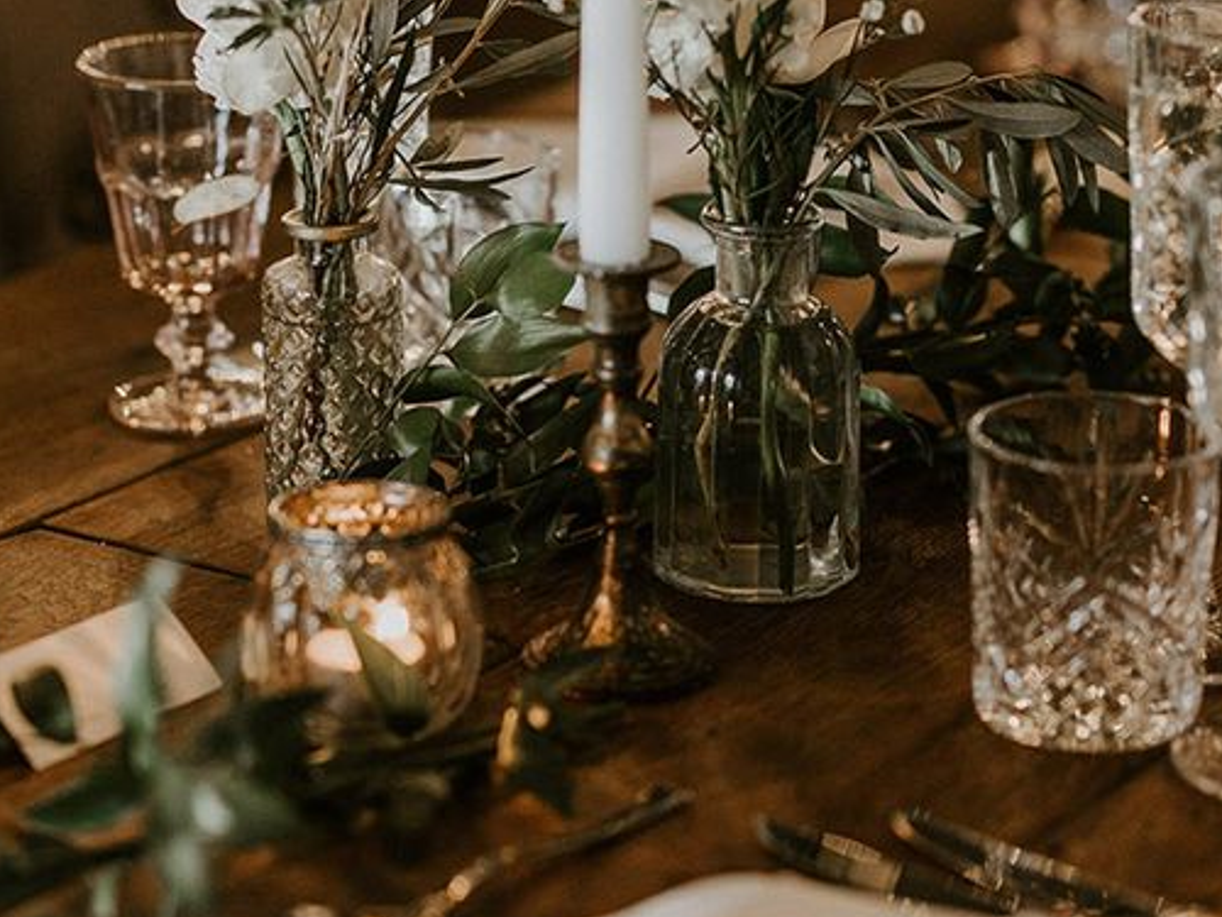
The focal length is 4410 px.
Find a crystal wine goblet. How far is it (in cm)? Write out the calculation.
Location: (1169, 140)
Opposite edges: (1198, 3), (1213, 683)
Apparent size = sqrt((1213 - 1198)^2 + (683 - 3)^2) = 680 px
Physical size ≈ 24.8 cm
Depth = focal length * physical size / apparent size = 4410 * 24.8 / 680 = 160.8 cm
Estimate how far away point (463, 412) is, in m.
1.597
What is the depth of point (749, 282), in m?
1.532
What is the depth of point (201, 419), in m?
1.756
